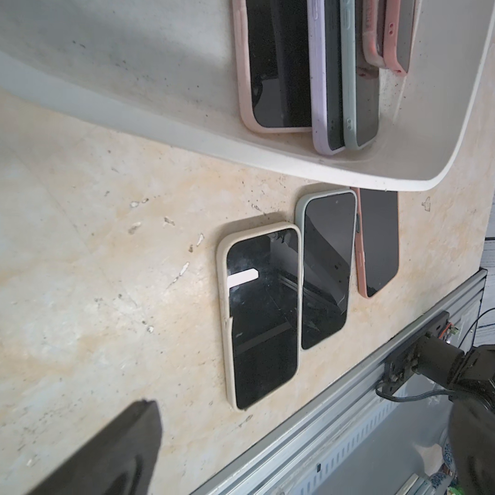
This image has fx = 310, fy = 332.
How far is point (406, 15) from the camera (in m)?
0.23
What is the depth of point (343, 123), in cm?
24.1
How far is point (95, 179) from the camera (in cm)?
16.5
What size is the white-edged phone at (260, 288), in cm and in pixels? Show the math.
Real span ≈ 14.7 cm
Edges: (257, 227), (267, 394)
Apparent span = √((267 - 257)² + (394 - 227)²) = 167 px
